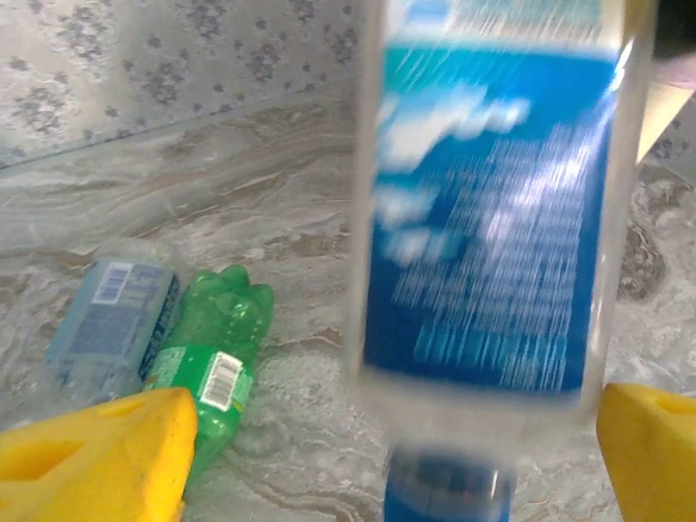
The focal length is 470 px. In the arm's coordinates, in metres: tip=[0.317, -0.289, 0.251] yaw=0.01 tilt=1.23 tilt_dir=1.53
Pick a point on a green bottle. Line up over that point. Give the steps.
Green bottle: pixel (215, 361)
Where the gripper would land: (393, 412)
Error right in the picture ≈ -0.080 m
Error up in the picture ≈ 0.100 m
Picture right, in the arm's axes = (cos(yaw), sin(yaw)) = (cos(0.01), sin(0.01)) = (1.000, 0.010)
Picture up, in the arm's axes = (-sin(yaw), cos(yaw)) = (-0.010, 1.000)
Move = error right * picture right + error up * picture up = -0.080 * (1.000, 0.010) + 0.100 * (-0.010, 1.000) = (-0.081, 0.099) m
New position = tip + move = (0.317, -0.289) + (-0.081, 0.099) = (0.236, -0.190) m
Distance to move = sqrt((-0.081)^2 + 0.099^2) = 0.128 m
Lined up already (within 0.02 m)? 0.128 >= 0.02, so no
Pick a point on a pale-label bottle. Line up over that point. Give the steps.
Pale-label bottle: pixel (107, 319)
Where the gripper would land: (393, 412)
Error right in the picture ≈ -0.150 m
Error up in the picture ≈ 0.122 m
Picture right, in the arm's axes = (cos(yaw), sin(yaw)) = (cos(0.01), sin(0.01)) = (1.000, 0.010)
Picture up, in the arm's axes = (-sin(yaw), cos(yaw)) = (-0.010, 1.000)
Move = error right * picture right + error up * picture up = -0.150 * (1.000, 0.010) + 0.122 * (-0.010, 1.000) = (-0.151, 0.120) m
New position = tip + move = (0.317, -0.289) + (-0.151, 0.120) = (0.166, -0.169) m
Distance to move = sqrt((-0.151)^2 + 0.120^2) = 0.193 m
Lined up already (within 0.02 m)? 0.193 >= 0.02, so no
